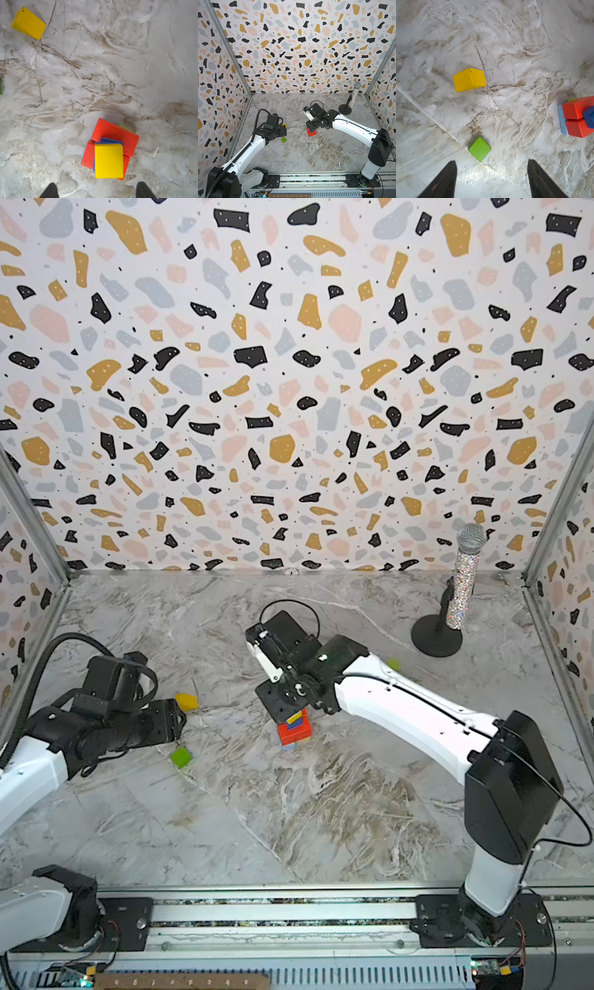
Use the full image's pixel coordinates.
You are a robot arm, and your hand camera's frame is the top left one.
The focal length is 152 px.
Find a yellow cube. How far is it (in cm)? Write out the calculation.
Position in the image: (108, 160)
Edges: (94, 161), (123, 160)
Size in the image = √((123 − 94)² + (161 − 160)²) = 29 px
Real size ≈ 2.9 cm
Distance = focal length × real size ÷ size in the image = 152 × 2.9 ÷ 29 = 15.2 cm
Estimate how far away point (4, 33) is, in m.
0.27
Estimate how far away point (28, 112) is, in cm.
25.4
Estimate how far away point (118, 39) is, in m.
0.26
